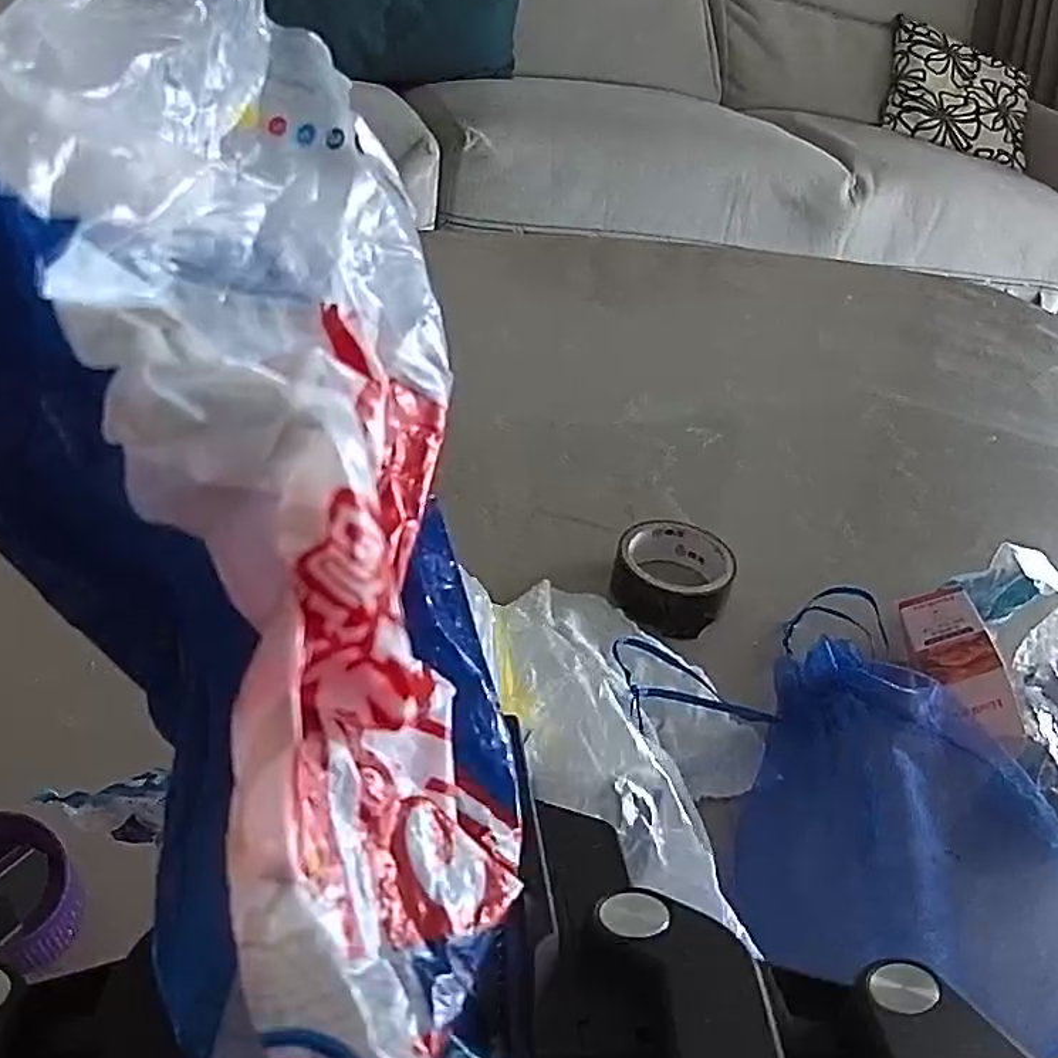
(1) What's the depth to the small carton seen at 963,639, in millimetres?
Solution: 263 mm
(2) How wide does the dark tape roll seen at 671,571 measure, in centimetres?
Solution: 4.8 cm
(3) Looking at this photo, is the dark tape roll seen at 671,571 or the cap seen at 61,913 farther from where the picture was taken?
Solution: The dark tape roll
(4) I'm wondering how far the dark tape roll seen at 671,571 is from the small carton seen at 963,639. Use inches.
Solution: 4.5 in
